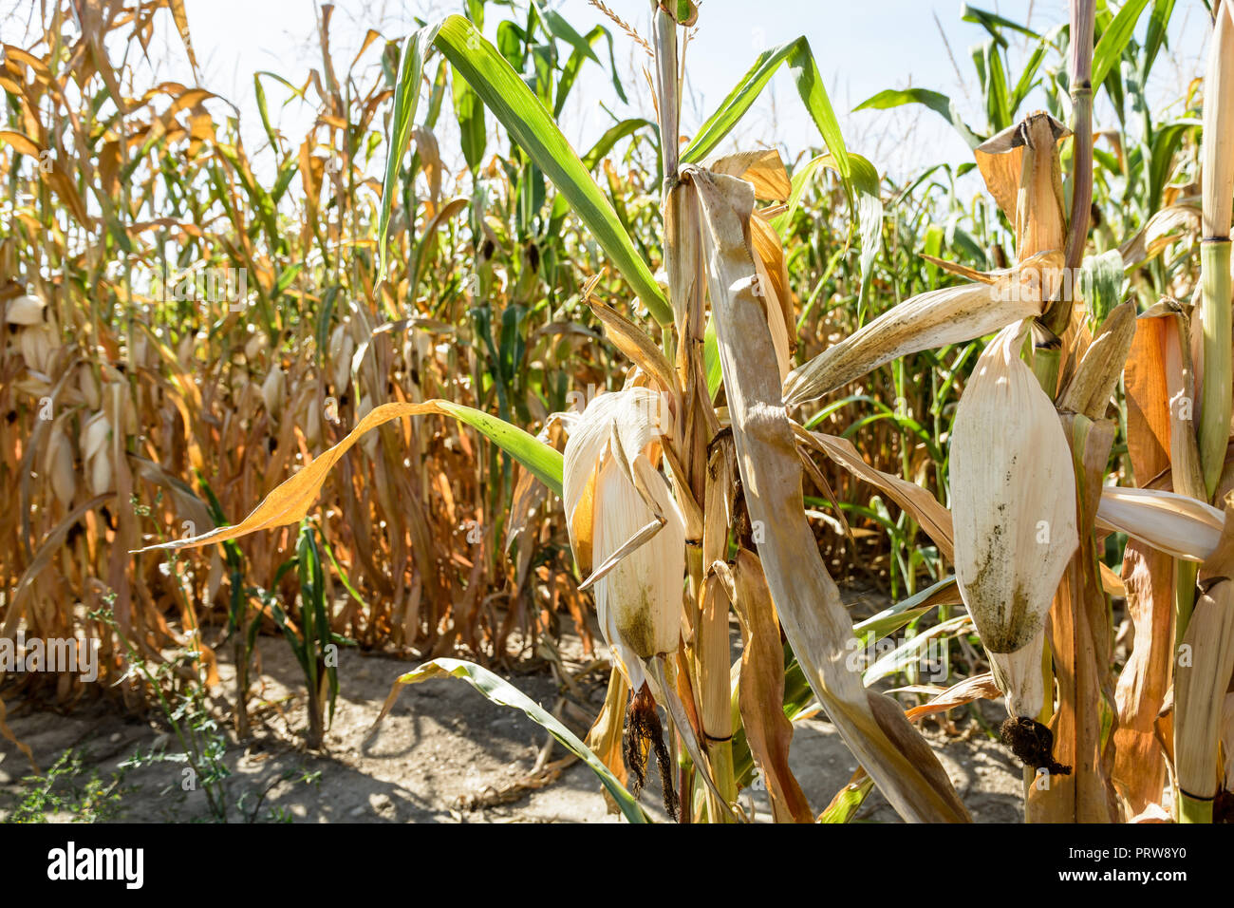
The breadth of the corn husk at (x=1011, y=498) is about 3 inches.
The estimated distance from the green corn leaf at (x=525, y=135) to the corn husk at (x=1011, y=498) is 17 inches.
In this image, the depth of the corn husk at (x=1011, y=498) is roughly 24 inches.
